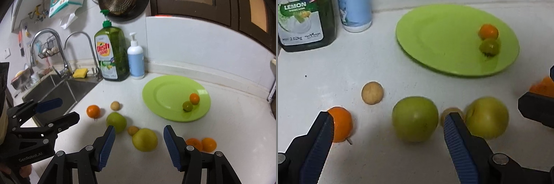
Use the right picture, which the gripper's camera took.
More than 9 centimetres wide: is that true of the green apple at (415, 119)? Write 1 for yes and 0 for no. Answer: 0
